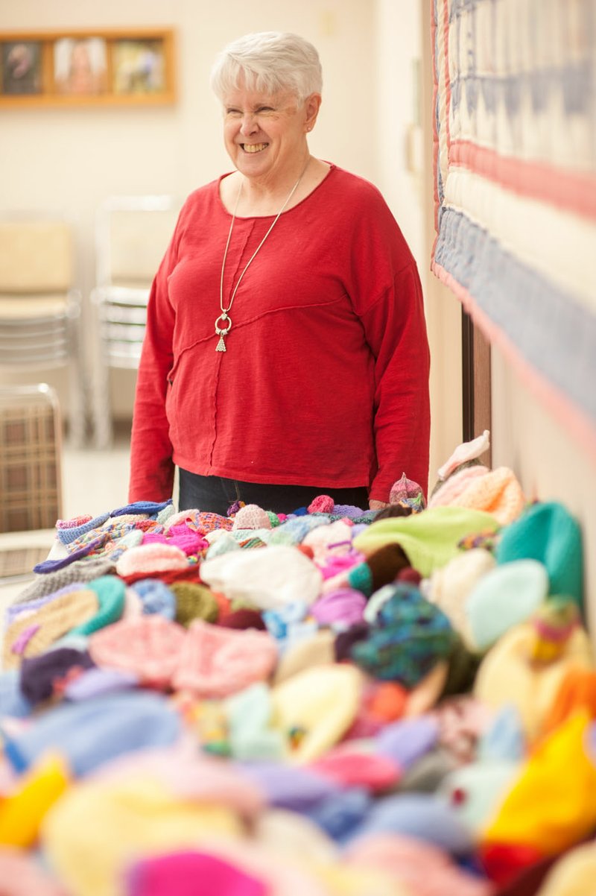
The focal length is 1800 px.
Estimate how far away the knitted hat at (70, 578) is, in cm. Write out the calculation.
Edge pixels: (15, 599), (114, 564)
Physical span ~ 14.9 cm
Apparent span = sqrt((114 - 15)**2 + (599 - 564)**2) = 105 px
Depth = focal length * physical span / apparent span = 1800 * 14.9 / 105 = 255.4 cm
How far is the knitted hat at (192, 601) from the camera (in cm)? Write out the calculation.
Edge pixels: (175, 604), (218, 604)
Physical span ~ 5.8 cm
Apparent span = 218 - 175 = 43 px
Depth = focal length * physical span / apparent span = 1800 * 5.8 / 43 = 242.8 cm
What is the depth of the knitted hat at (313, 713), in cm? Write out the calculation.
Edge pixels: (316, 666), (316, 757)
Physical span ~ 11.1 cm
Apparent span = 757 - 666 = 91 px
Depth = focal length * physical span / apparent span = 1800 * 11.1 / 91 = 219.6 cm
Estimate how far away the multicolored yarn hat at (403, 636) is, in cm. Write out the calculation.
Edge pixels: (432, 603), (376, 679)
Physical span ~ 11.6 cm
Apparent span = sqrt((432 - 376)**2 + (679 - 603)**2) = 94 px
Depth = focal length * physical span / apparent span = 1800 * 11.6 / 94 = 222.1 cm
